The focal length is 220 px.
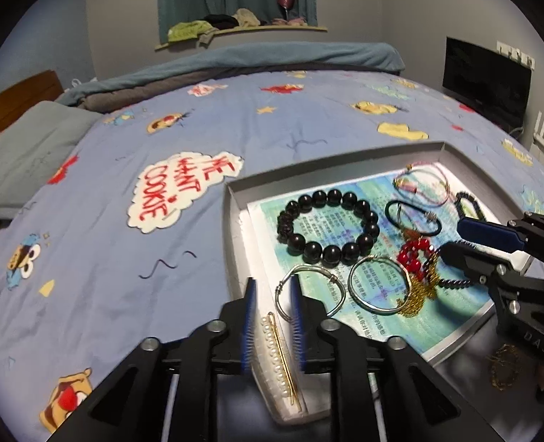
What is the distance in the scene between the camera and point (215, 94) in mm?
581

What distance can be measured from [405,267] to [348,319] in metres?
0.065

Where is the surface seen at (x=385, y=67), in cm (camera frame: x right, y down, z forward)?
(58.6, -81.0, 83.2)

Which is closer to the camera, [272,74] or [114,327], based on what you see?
[114,327]

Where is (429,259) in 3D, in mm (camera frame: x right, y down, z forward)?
(129, 30, 145)

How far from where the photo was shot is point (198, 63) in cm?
74.5

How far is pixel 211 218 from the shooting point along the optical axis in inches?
8.07

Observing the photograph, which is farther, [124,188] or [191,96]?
[191,96]

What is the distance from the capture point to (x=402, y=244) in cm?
16.3

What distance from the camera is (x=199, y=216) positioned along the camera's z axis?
209 mm

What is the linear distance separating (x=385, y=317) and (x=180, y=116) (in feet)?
1.841

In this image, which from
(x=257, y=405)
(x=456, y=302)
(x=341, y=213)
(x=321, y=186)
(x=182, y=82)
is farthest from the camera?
(x=182, y=82)

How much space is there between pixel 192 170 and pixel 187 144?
3.93 inches

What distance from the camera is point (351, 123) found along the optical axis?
1.125 ft

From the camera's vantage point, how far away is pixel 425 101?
0.497 metres

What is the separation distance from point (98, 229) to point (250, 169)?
0.205 m

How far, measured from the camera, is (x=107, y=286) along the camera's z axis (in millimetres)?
156

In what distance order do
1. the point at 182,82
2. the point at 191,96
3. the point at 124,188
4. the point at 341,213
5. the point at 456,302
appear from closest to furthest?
the point at 456,302 → the point at 341,213 → the point at 124,188 → the point at 191,96 → the point at 182,82

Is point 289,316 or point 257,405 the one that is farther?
point 289,316

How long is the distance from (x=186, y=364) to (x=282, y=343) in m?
0.081

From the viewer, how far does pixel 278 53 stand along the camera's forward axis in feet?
2.639

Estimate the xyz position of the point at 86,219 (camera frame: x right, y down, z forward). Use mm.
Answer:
(-251, -4, 221)

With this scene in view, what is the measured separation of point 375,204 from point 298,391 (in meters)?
0.175
